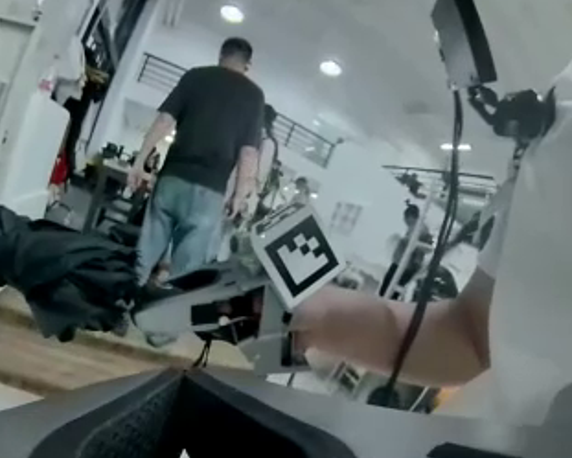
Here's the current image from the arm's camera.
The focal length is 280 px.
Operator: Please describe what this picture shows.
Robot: It is a tilted view of a bright indoor room where a person stands facing away, while an arm and a device with a printed marker are close to the camera.
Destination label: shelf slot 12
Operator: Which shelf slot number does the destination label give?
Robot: Slot 12
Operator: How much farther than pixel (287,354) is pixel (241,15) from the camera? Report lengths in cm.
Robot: 424.4 centimetres
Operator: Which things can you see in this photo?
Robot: I can see a standing person, someone's bare arm, a square black-and-white marker, a bundle of dark fabric, a dark cable, railings and ceiling lights.
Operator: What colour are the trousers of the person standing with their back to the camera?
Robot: They are blue.
